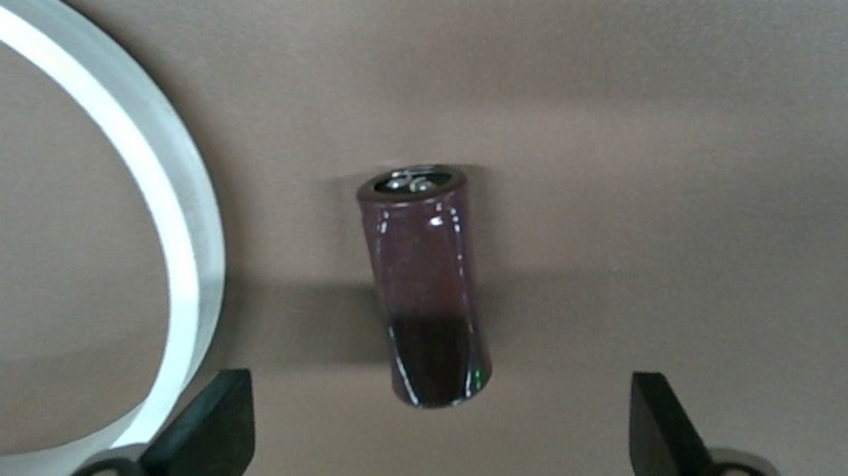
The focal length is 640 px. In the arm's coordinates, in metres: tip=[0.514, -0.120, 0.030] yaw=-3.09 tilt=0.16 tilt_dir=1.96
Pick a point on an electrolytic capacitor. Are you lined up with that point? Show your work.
Electrolytic capacitor: pixel (428, 285)
Going straight down, the gripper lands at: (441, 384)
Error right in the picture ≈ -0.002 m
Error up in the picture ≈ 0.029 m
Picture right, in the arm's axes = (cos(yaw), sin(yaw)) = (cos(-3.09), sin(-3.09)) = (-0.999, -0.052)
Picture up, in the arm's axes = (-sin(yaw), cos(yaw)) = (0.052, -0.999)
Move = error right × picture right + error up × picture up = -0.002 × (-0.999, -0.052) + 0.029 × (0.052, -0.999) = (0.004, -0.029) m
Goal = tip + move = (0.514, -0.120) + (0.004, -0.029) = (0.518, -0.149) m
Length of the move = √(0.004² + (-0.029)²) = 0.029 m
Lined up (within 0.02 m)? 0.029 ≥ 0.02, so no
